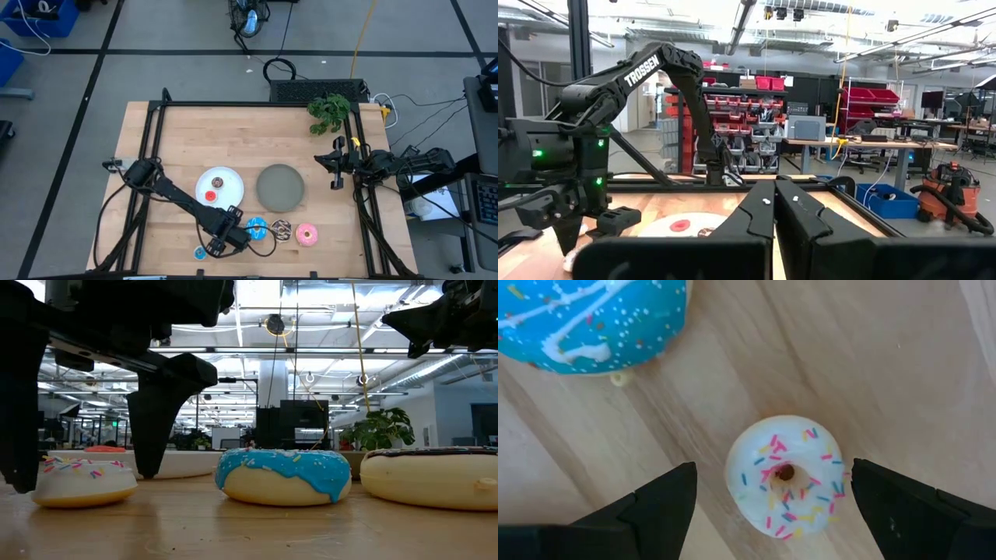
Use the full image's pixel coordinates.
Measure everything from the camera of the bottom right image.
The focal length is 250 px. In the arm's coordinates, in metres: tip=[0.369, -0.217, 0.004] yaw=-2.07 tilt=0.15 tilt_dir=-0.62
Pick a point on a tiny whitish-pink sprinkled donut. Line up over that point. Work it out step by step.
Tiny whitish-pink sprinkled donut: pixel (785, 478)
Spot straight below the gripper: (772, 466)
Offset right in the image ~ 0.006 m
Offset up in the image ~ -0.006 m
Image right, in the arm's axes = (cos(yaw), sin(yaw)) = (cos(-2.07), sin(-2.07)) = (-0.479, -0.878)
Image up, in the arm's axes = (-sin(yaw), cos(yaw)) = (0.878, -0.479)
Move = offset right * image right + offset up * image up = 0.006 * (-0.479, -0.878) + (-0.006) * (0.878, -0.479) = (-0.008, -0.002) m
Target = tip + move = (0.369, -0.217) + (-0.008, -0.002) = (0.361, -0.219) m
Distance to move = sqrt((-0.008)**2 + (-0.002)**2) = 0.008 m
Lined up before the move (within 0.02 m)? 0.008 < 0.02, so yes
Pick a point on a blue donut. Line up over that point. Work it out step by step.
Blue donut: pixel (590, 319)
Spot straight below the gripper: (772, 466)
Offset right in the image ~ -0.057 m
Offset up in the image ~ 0.057 m
Image right, in the arm's axes = (cos(yaw), sin(yaw)) = (cos(-2.07), sin(-2.07)) = (-0.479, -0.878)
Image up, in the arm's axes = (-sin(yaw), cos(yaw)) = (0.878, -0.479)
Move = offset right * image right + offset up * image up = -0.057 * (-0.479, -0.878) + 0.057 * (0.878, -0.479) = (0.077, 0.023) m
Target = tip + move = (0.369, -0.217) + (0.077, 0.023) = (0.446, -0.194) m
Distance to move = sqrt(0.077**2 + 0.023**2) = 0.080 m
Lined up before the move (within 0.02 m)? 0.080 >= 0.02, so no
